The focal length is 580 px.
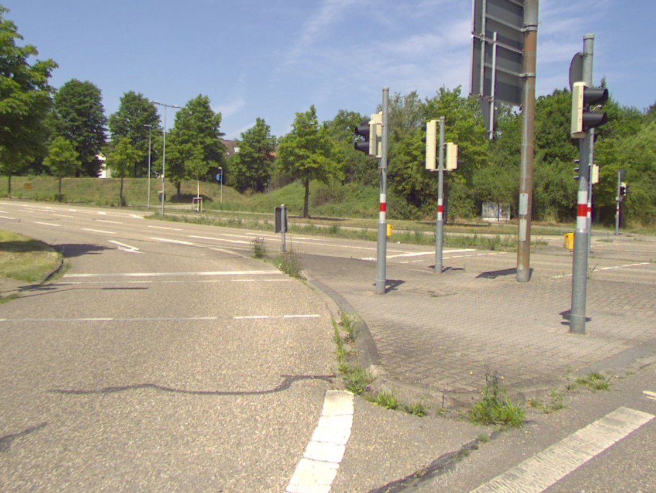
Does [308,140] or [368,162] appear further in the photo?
[368,162]

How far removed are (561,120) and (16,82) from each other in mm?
46195

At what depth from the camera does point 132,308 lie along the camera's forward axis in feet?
28.1

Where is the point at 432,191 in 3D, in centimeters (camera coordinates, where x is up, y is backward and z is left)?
(425, -4719, -825)

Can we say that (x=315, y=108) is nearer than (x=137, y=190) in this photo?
Yes

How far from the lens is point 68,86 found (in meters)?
74.4

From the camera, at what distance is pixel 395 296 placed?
9.96 m

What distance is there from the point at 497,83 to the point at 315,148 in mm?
30424

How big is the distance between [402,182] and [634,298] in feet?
126

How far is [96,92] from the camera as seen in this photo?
247 ft

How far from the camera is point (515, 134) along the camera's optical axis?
50.4 m

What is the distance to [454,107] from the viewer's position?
4042 cm

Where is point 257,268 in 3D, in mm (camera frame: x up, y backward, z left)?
(-511, -14371, 1766)

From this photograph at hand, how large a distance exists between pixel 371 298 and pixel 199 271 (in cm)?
535

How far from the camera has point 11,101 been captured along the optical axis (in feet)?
48.4

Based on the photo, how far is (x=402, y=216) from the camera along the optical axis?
46.9m

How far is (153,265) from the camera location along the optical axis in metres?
14.8

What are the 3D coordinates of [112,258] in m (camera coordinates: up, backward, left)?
(-0.34, -16.49, 6.31)

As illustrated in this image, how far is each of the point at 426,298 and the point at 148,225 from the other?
75.7 feet

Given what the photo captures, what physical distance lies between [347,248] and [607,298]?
1144 cm

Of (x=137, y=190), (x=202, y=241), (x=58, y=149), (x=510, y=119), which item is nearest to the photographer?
(x=202, y=241)

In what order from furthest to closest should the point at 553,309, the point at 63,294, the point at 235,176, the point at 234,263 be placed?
the point at 235,176 → the point at 234,263 → the point at 63,294 → the point at 553,309

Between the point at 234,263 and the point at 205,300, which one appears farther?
the point at 234,263
